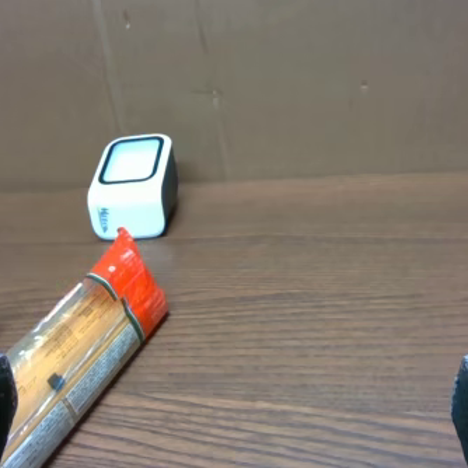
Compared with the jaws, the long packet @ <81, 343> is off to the left.
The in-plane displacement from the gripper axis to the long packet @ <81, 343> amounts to 0.10 m left and 0.14 m down.
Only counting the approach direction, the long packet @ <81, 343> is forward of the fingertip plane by 0.17 m.
